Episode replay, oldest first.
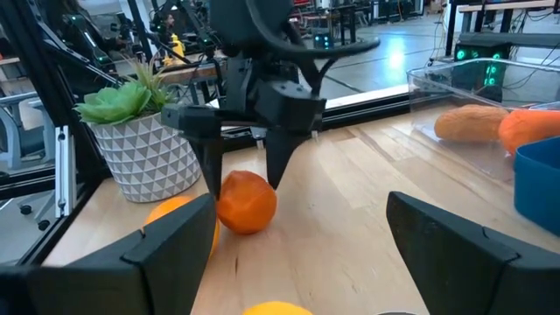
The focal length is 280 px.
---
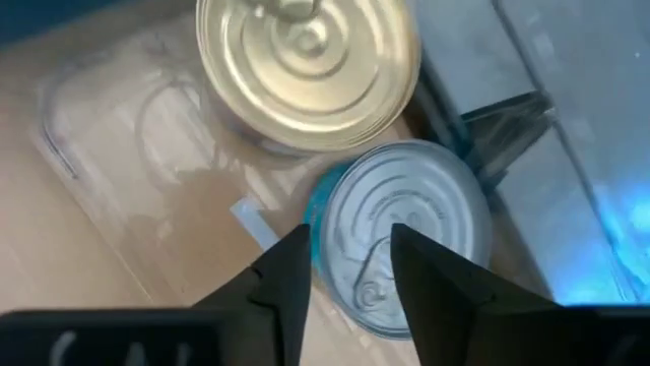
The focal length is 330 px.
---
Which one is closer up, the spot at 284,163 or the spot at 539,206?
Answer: spot at 284,163
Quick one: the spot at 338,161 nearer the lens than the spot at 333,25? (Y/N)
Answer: N.
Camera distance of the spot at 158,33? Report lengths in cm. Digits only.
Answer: 14.6
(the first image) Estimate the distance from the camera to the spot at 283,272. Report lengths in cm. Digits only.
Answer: 27.3
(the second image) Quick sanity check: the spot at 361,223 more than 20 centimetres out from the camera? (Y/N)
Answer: N.
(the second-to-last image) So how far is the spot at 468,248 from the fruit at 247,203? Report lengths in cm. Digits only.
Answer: 24.9
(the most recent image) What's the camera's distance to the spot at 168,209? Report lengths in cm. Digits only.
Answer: 14.5
